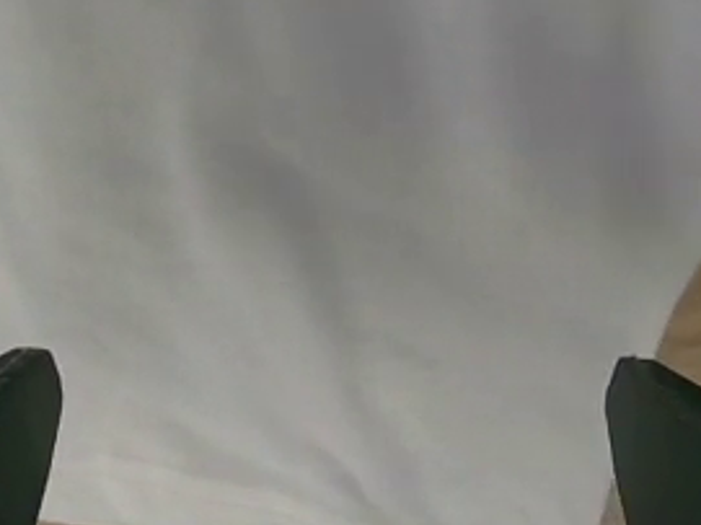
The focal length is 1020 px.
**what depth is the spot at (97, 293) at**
0.196 meters

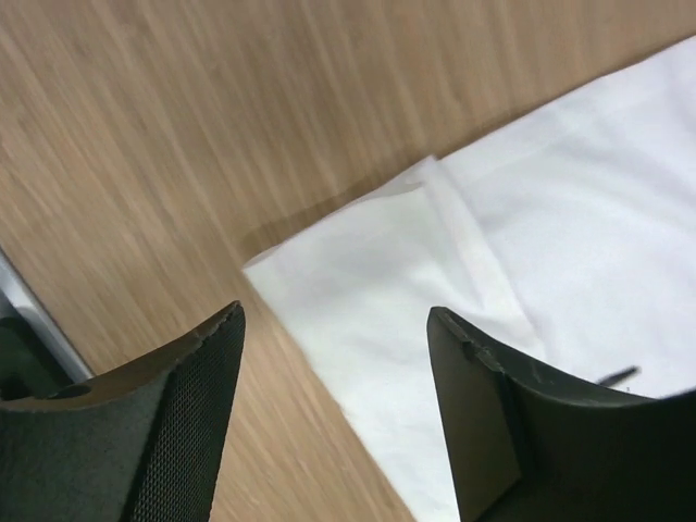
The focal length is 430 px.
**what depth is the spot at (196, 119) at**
0.205 meters

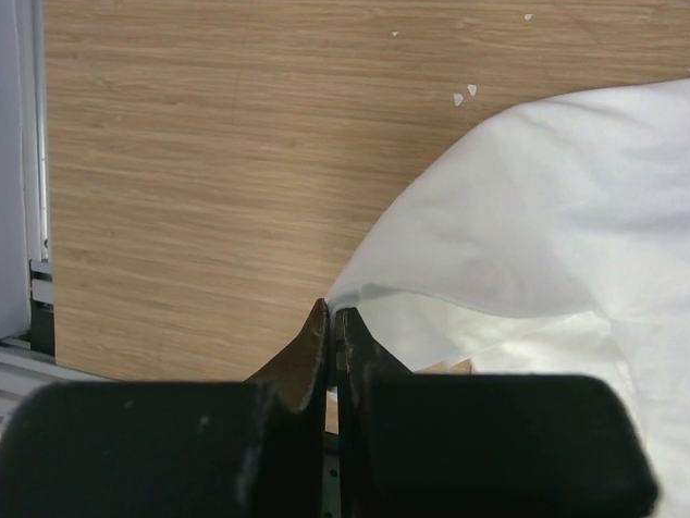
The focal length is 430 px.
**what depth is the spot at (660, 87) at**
0.249 meters

